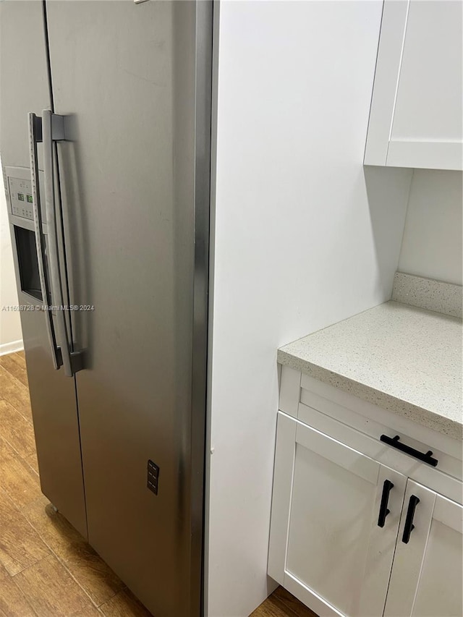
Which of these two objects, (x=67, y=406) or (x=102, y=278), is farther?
(x=67, y=406)

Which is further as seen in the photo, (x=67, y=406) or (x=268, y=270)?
(x=67, y=406)

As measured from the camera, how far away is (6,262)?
10.1 feet

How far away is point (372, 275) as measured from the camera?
157cm

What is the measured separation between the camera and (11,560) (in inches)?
66.2

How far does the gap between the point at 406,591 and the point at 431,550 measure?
0.52 feet

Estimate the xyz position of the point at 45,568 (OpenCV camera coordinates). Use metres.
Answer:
(-0.66, 0.92, 1.66)

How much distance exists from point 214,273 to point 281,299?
0.27 m

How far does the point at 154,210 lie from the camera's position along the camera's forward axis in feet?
3.32

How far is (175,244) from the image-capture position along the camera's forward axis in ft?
3.24

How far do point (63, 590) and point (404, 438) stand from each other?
1.27 meters

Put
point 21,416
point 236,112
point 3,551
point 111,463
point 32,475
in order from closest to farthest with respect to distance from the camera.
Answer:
1. point 236,112
2. point 111,463
3. point 3,551
4. point 32,475
5. point 21,416

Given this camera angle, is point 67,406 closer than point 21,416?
Yes

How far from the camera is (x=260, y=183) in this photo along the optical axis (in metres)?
1.04

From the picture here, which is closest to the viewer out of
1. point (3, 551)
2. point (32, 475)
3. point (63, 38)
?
point (63, 38)

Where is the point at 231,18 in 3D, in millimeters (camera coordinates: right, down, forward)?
(1, -539, 867)

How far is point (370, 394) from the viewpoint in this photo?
1.10 meters

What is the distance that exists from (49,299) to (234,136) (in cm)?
77

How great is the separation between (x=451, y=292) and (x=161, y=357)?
1052 mm

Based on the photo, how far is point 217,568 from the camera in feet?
4.26

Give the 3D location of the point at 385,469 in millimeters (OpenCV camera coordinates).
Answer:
(372, 389, 1130)

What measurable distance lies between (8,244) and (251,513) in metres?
2.49

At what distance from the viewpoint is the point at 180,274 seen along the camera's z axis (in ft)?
3.26
